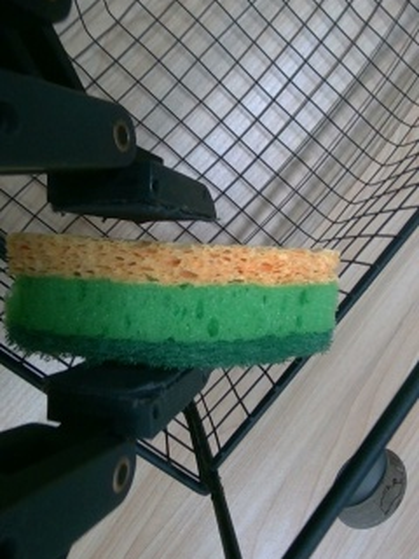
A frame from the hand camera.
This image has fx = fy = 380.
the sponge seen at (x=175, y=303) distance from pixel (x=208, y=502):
171 mm
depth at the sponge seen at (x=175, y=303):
76 mm
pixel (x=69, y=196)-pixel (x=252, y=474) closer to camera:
pixel (x=69, y=196)
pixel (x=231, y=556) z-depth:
89 mm
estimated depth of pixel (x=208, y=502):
207 mm
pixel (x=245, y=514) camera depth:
213 mm
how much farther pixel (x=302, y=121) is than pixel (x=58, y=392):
109 mm
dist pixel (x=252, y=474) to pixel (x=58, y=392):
166 mm
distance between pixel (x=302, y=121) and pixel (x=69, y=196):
148 mm
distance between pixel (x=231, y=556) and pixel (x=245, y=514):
141 mm
